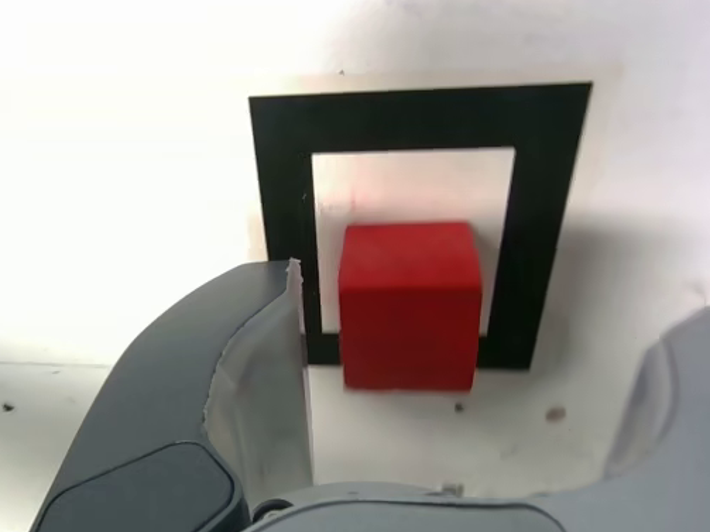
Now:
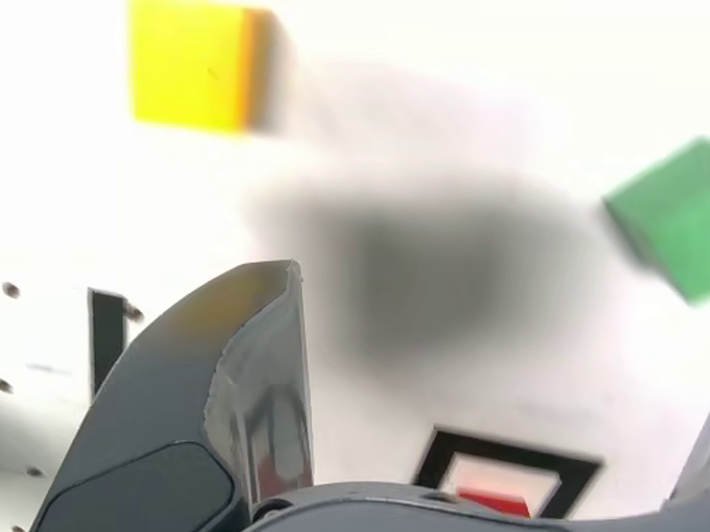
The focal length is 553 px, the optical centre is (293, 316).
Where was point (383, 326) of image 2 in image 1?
out of view
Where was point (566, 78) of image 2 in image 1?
out of view
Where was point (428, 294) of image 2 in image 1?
out of view
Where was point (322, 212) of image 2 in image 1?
out of view
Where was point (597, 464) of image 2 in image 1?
[577, 93]
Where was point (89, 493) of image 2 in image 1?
on the gripper
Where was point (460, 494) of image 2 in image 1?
[353, 234]
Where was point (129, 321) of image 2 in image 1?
out of view
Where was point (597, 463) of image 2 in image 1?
[576, 90]
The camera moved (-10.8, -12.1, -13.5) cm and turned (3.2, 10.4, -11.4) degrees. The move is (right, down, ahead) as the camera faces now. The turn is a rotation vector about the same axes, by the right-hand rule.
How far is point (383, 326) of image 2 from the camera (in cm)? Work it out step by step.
Match in image 1: out of view, so can't triangulate
Depth ≈ 26.9 cm
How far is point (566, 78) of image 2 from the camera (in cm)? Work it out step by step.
Match in image 1: out of view, so can't triangulate
Depth ≈ 20.5 cm
